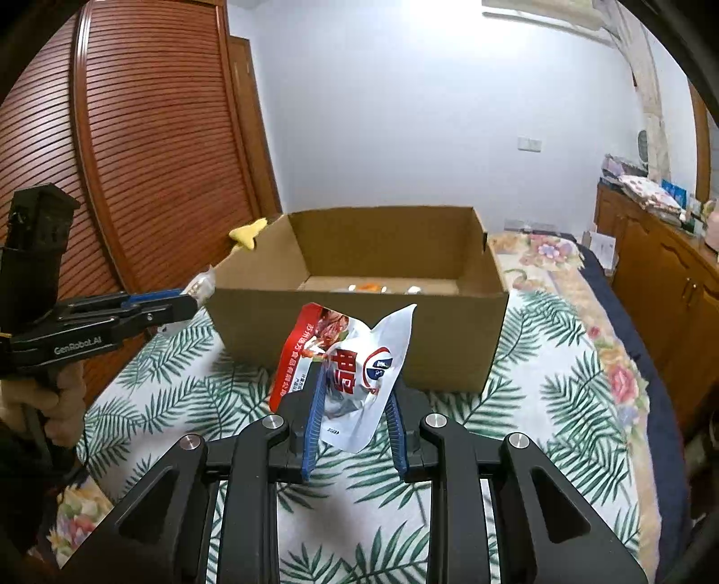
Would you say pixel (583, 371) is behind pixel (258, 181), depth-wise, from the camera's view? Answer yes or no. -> no
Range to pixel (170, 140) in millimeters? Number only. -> 685
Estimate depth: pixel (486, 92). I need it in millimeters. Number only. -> 1270
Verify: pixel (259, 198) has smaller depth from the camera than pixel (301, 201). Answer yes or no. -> yes
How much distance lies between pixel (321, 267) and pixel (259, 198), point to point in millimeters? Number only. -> 896
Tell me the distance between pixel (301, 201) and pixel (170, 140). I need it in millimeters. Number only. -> 1542
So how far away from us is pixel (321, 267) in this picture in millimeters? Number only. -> 488
